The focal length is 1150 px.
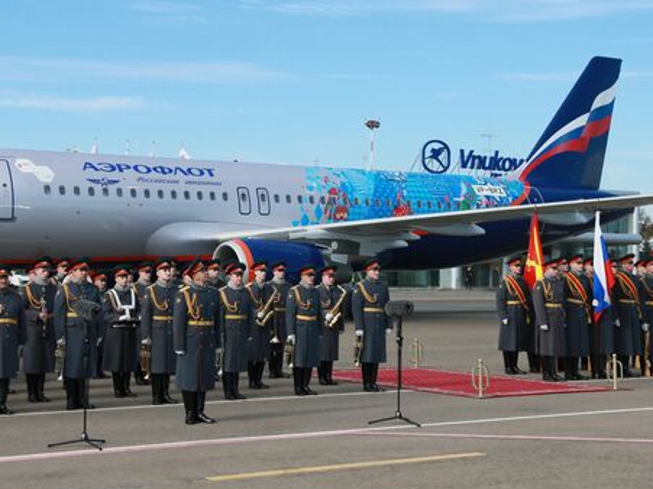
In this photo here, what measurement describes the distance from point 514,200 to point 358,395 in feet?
68.3

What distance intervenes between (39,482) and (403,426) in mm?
4377

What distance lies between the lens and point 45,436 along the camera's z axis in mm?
10883

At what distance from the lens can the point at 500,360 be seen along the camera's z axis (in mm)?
19832

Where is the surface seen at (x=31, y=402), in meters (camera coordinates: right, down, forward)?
(-3.57, 1.92, 13.76)

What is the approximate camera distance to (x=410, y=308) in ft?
42.4

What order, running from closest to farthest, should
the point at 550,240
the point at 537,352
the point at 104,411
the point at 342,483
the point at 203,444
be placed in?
the point at 342,483 < the point at 203,444 < the point at 104,411 < the point at 537,352 < the point at 550,240

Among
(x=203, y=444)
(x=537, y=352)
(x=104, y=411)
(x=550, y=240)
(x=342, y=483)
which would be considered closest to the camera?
(x=342, y=483)

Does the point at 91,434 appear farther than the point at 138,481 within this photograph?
Yes

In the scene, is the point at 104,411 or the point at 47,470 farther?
the point at 104,411

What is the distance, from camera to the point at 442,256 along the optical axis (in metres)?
32.7

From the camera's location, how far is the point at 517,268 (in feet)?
58.1

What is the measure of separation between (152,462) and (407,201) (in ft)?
76.6

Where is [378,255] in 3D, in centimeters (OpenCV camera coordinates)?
(132, 28, 2931)

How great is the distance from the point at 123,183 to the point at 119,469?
56.3 feet

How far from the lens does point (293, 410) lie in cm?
1315

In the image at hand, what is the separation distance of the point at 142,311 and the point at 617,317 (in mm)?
7709

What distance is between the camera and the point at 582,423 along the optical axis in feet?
39.2

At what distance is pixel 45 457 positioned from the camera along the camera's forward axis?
956 centimetres

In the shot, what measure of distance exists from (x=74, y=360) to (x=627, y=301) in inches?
344

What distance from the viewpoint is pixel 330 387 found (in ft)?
51.8

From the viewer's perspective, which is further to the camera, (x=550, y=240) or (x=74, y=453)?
(x=550, y=240)

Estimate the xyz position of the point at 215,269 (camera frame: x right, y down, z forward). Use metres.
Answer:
(-1.54, 0.35, 15.88)
